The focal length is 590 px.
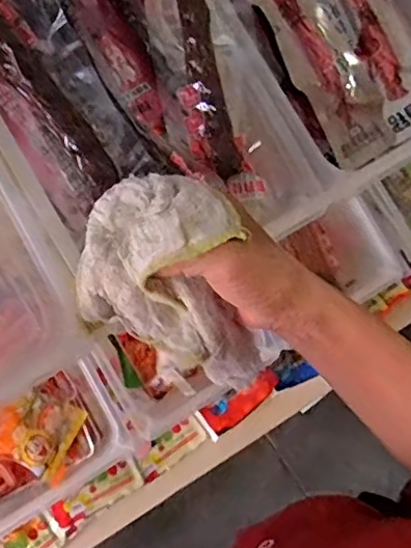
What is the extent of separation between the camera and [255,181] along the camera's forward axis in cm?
45.8

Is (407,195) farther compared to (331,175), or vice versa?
(407,195)

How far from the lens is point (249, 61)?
45.6 cm

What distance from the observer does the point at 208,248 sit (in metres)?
0.343

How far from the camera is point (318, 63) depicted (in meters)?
0.496

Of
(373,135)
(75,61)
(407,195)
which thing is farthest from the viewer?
(407,195)

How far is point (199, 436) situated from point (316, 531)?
0.584 metres

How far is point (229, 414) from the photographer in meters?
0.910

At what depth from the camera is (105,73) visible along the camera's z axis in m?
0.438

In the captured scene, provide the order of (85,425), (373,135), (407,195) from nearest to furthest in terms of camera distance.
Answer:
(373,135) < (85,425) < (407,195)

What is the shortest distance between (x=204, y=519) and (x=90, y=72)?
1.005 m

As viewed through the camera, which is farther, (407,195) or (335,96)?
(407,195)

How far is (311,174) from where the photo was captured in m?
0.460

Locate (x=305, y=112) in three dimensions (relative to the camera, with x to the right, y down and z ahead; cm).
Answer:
(8.0, -12.9, 47.4)

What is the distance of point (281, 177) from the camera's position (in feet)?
1.504

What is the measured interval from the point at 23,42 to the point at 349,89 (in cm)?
26.7

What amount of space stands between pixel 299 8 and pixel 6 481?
1.892ft

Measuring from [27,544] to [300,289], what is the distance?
2.328ft

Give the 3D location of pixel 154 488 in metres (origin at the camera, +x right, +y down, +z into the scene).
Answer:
(-0.082, 0.340, 0.940)

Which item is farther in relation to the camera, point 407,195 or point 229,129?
point 407,195

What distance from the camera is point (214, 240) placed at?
344 mm

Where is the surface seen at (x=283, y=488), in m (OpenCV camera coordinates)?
(0.163, 0.449, 1.262)

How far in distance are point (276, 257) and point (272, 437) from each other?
101.3 cm
